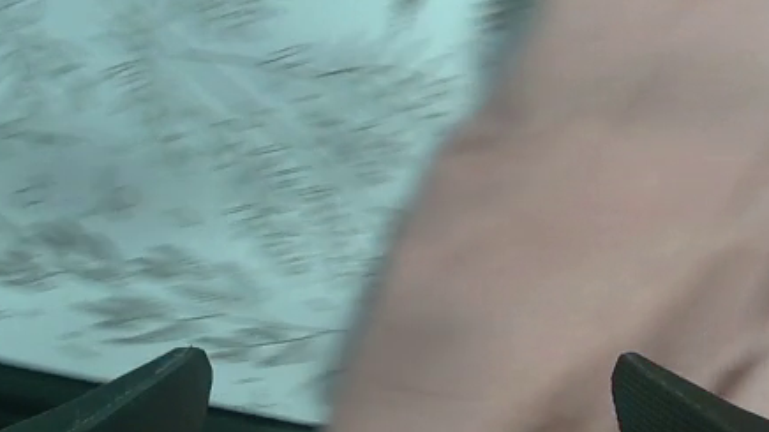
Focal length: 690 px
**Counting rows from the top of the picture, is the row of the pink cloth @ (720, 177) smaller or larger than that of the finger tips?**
smaller

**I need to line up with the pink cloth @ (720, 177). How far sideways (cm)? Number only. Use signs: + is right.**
9

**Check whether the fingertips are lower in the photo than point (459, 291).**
yes

